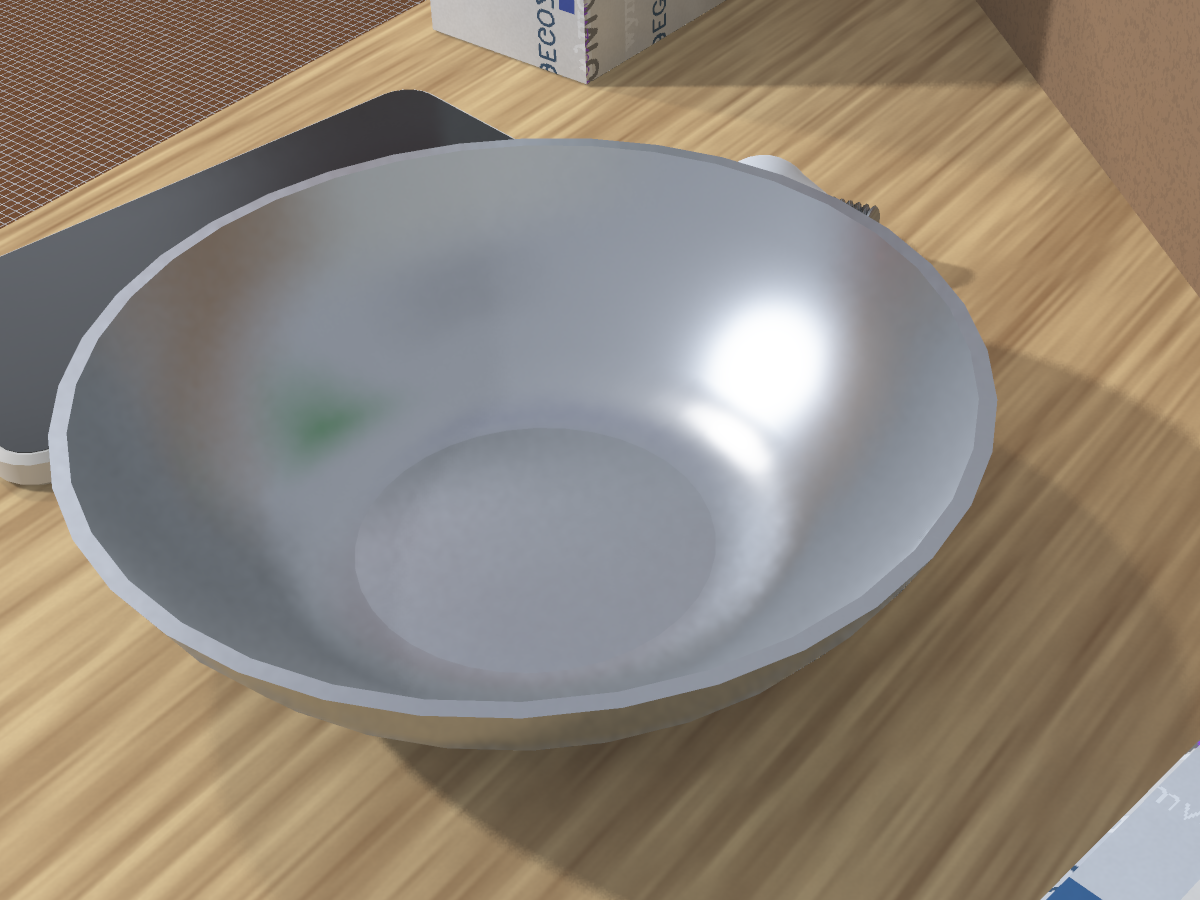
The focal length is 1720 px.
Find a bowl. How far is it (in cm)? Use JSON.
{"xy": [523, 438], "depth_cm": 34.4}
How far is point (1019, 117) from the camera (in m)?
0.448
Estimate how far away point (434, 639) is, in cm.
30.1
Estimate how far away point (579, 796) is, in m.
0.279
